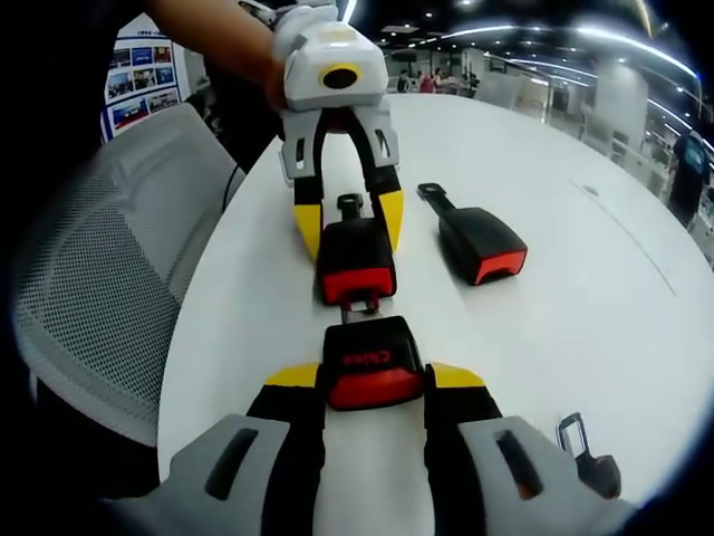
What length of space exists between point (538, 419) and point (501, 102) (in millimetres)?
1634

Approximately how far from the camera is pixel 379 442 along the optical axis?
0.324 ft

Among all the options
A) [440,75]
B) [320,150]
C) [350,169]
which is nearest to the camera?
[320,150]

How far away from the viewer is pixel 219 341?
148mm

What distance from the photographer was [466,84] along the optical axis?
10.288 feet

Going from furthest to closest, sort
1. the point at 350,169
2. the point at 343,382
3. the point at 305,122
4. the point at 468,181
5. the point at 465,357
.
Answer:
1. the point at 350,169
2. the point at 468,181
3. the point at 305,122
4. the point at 465,357
5. the point at 343,382

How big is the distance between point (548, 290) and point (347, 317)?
0.533 feet

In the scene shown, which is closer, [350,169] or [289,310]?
[289,310]

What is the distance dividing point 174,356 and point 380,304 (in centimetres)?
17.5

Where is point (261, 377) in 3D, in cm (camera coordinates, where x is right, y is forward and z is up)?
(-6.5, 12.9, -7.1)

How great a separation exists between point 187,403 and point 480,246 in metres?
0.237

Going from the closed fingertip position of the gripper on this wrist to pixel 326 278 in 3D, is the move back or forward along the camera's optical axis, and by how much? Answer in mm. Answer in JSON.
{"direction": "forward", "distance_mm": 20}

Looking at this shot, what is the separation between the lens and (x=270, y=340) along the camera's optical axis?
0.149 m

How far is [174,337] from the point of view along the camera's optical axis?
0.491 feet

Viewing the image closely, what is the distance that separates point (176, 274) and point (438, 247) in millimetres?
380

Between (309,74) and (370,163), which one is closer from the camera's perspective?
(309,74)

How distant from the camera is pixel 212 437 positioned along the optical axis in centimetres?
4.5

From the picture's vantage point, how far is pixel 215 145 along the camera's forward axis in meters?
0.315

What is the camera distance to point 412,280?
0.572 ft

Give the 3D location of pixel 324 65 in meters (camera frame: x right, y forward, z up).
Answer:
(-0.025, 0.109, 0.128)

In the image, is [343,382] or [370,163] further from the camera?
[370,163]

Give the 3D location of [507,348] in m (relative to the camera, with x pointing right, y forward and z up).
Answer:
(0.092, 0.126, -0.053)

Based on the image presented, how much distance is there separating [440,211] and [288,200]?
0.604ft

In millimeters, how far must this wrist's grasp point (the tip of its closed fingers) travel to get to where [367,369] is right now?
22

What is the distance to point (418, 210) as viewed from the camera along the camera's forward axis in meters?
0.239

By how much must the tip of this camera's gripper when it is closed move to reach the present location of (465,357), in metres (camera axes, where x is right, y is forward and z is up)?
(0.058, 0.002, 0.006)

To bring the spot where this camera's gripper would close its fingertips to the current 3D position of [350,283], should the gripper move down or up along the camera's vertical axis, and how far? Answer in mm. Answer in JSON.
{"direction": "up", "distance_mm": 51}
